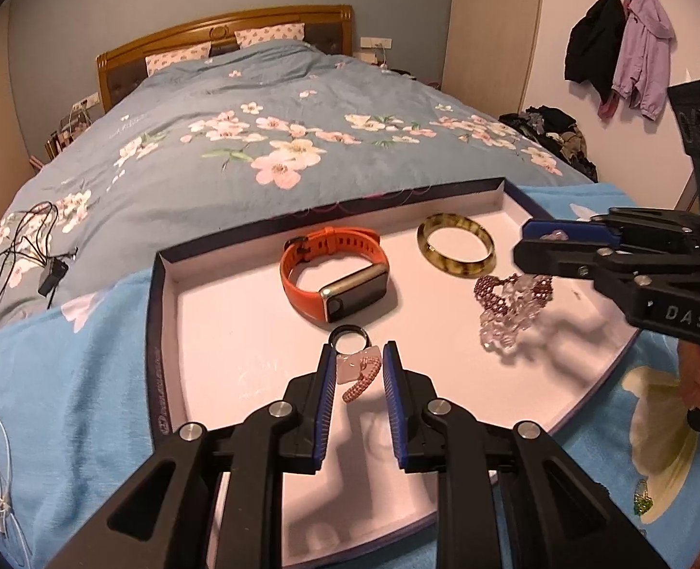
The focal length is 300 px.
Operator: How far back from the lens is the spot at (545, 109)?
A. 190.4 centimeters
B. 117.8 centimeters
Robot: B
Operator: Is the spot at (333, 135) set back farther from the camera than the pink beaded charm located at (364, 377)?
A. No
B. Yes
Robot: B
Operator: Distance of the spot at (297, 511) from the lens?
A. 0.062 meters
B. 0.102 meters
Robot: B
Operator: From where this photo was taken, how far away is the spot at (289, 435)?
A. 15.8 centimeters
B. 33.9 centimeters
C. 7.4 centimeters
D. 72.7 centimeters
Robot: C
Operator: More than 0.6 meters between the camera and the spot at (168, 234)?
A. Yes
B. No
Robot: B
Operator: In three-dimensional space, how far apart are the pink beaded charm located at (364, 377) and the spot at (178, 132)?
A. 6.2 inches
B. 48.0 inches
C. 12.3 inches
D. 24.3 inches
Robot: D
